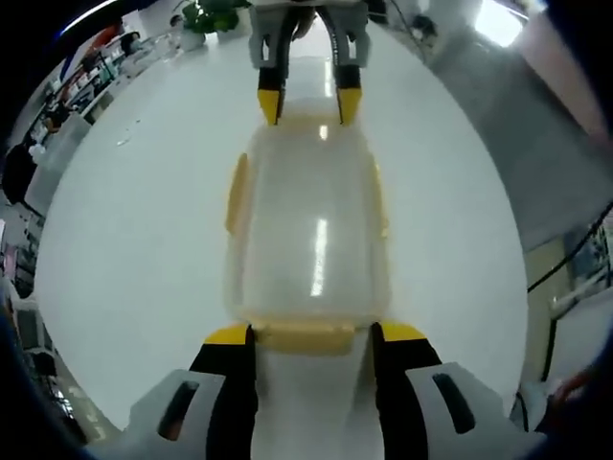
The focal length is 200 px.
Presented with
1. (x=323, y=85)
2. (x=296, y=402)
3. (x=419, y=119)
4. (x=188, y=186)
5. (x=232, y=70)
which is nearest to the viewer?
(x=296, y=402)

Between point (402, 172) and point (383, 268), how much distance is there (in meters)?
0.092

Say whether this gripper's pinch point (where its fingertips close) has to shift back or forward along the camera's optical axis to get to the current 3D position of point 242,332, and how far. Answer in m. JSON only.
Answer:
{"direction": "back", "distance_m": 0.031}

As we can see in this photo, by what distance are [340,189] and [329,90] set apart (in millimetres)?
162

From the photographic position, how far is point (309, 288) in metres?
0.130

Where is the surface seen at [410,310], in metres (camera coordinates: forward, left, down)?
(0.123, -0.068, 0.056)

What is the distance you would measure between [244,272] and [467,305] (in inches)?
6.92

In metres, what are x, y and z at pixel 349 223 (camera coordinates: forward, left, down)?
(0.147, -0.027, -0.005)

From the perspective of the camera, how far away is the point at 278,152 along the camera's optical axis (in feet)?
0.574

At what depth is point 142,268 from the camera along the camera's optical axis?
13.7 cm

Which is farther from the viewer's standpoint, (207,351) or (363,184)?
(363,184)

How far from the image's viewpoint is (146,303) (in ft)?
0.410

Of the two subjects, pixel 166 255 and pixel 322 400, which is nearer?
pixel 322 400

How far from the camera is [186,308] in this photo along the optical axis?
0.125 m

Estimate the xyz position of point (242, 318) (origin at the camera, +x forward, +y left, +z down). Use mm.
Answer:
(123, 47, 60)

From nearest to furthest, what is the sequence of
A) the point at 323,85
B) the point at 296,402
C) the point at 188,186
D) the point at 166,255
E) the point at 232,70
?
the point at 296,402 → the point at 166,255 → the point at 188,186 → the point at 323,85 → the point at 232,70

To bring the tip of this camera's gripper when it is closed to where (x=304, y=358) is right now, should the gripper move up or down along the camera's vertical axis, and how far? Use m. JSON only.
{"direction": "down", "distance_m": 0.032}

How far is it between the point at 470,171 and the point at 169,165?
342 millimetres

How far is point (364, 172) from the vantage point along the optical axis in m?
0.166

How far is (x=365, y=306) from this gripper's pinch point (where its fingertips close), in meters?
0.037

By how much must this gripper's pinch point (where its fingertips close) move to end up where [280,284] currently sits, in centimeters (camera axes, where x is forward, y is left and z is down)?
(0.8, 1.9, -1.4)

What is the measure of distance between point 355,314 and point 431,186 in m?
0.130

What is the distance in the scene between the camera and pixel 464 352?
10.5 cm

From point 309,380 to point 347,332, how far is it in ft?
0.141

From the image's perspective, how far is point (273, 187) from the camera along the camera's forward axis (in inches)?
6.31

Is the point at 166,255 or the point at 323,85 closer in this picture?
the point at 166,255

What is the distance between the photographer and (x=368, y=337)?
4.60 inches
